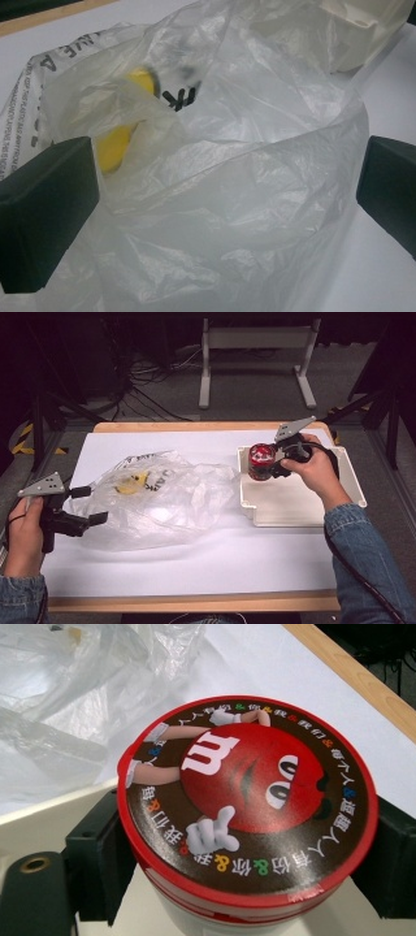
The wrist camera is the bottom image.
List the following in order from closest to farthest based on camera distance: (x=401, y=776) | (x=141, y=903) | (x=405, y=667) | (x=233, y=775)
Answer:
(x=233, y=775)
(x=141, y=903)
(x=401, y=776)
(x=405, y=667)

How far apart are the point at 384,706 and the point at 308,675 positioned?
92mm

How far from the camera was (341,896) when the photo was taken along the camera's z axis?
173 mm

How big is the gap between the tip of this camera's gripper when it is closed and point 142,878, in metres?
0.11

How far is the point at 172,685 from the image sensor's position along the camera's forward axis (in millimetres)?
277

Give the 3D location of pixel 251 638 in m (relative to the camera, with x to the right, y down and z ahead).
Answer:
(0.053, -0.172, 0.343)

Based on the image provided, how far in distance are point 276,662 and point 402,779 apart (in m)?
0.18

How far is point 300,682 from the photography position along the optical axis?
0.30 metres

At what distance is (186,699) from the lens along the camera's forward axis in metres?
0.28

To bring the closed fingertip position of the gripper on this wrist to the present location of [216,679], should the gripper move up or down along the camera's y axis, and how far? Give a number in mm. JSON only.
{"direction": "up", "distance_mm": 113}

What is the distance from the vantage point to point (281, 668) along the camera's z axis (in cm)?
31.3

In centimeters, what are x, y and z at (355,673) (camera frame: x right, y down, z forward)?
(18.0, -12.9, 34.1)

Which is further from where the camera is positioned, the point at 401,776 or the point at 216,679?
the point at 216,679

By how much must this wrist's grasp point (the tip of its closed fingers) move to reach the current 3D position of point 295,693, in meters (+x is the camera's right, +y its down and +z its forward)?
(0.082, -0.096, 0.180)

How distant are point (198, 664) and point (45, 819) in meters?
0.24

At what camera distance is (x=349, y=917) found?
6.66 inches

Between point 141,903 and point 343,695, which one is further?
point 343,695

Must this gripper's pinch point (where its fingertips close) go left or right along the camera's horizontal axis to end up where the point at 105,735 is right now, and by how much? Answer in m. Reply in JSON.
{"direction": "left", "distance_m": 0.100}

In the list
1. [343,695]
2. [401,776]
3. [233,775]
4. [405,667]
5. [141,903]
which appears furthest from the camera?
[405,667]

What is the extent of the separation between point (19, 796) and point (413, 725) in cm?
38.0

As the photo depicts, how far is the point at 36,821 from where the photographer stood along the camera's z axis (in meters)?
0.13

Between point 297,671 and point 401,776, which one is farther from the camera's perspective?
point 297,671

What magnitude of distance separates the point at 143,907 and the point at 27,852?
0.08m

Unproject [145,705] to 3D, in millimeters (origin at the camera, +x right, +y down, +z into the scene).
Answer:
(-59, -70, 267)

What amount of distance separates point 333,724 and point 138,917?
234 mm

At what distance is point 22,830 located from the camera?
0.433ft

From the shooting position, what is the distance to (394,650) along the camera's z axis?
1370 mm
